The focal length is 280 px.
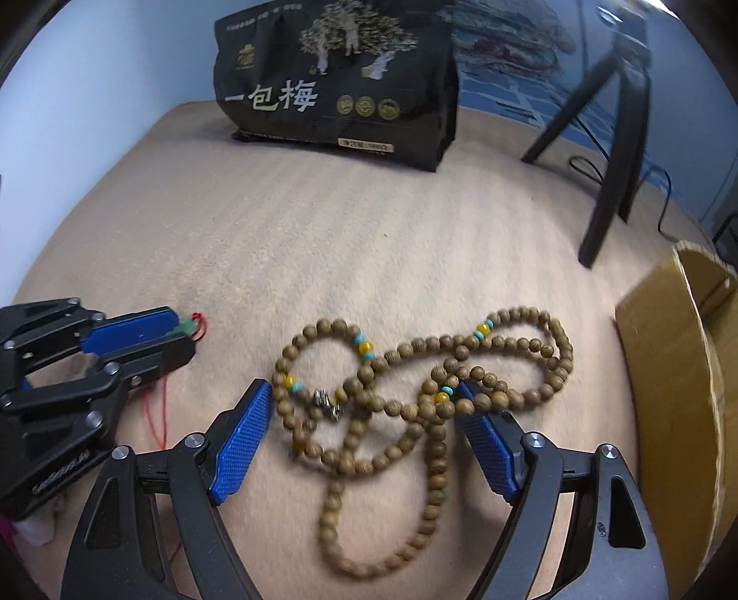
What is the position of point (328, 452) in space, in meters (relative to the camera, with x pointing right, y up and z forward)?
(-0.013, -0.055, 0.096)

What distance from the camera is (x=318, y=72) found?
166mm

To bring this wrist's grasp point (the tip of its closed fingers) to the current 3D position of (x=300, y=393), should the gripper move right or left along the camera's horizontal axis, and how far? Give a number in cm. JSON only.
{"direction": "left", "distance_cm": 2.6}

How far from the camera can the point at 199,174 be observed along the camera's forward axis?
0.702ft

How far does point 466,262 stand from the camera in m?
0.146

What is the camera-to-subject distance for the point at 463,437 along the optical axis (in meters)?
0.099

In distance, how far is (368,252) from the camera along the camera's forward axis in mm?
151

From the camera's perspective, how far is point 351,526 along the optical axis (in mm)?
83

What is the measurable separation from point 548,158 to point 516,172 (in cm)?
7.7

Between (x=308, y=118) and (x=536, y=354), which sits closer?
(x=536, y=354)

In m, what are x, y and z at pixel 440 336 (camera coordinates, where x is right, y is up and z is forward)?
(0.035, -0.013, 0.124)

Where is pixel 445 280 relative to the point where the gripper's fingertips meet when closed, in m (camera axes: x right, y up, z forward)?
(0.041, 0.050, 0.011)

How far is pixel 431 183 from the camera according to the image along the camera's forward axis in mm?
186

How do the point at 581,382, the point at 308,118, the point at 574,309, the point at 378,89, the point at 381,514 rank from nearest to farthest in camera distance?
the point at 381,514 < the point at 581,382 < the point at 574,309 < the point at 378,89 < the point at 308,118

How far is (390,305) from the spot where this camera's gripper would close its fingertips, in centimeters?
3.9

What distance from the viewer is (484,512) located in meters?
0.082

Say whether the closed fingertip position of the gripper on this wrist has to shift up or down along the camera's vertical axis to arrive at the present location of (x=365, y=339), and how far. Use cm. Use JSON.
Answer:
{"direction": "up", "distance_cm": 2.3}

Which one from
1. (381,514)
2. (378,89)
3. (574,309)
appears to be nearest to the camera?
(381,514)

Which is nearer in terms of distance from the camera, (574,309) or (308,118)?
(574,309)

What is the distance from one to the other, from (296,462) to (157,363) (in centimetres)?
7.6

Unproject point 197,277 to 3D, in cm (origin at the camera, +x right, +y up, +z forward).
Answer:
(-9.9, 1.7, 14.8)

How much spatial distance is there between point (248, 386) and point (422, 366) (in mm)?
76

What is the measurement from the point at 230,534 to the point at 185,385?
2.85 inches

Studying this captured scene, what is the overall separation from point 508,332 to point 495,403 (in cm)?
4.9

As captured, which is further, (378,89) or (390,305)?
(378,89)

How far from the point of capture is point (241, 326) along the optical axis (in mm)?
130

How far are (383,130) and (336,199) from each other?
6.8 centimetres
